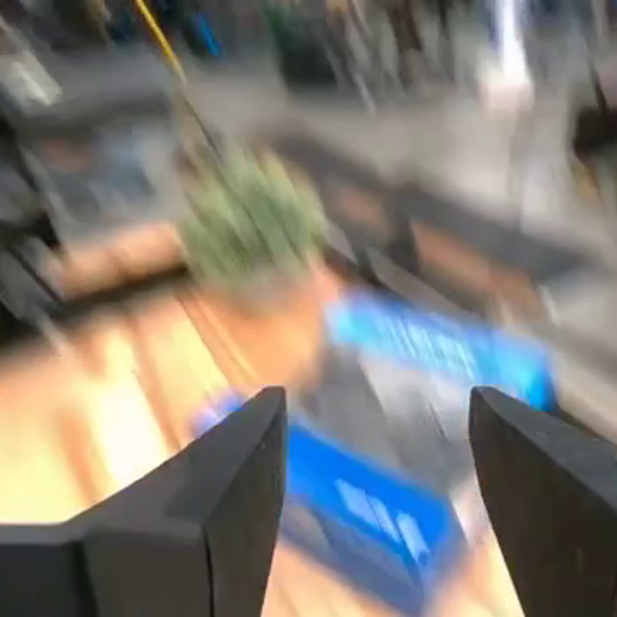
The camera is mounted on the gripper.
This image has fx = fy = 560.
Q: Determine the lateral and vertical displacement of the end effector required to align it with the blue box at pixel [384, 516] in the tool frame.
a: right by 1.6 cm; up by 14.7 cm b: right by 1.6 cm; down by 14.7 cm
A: b
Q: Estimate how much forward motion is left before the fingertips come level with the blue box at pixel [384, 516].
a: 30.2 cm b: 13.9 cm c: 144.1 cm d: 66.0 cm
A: b
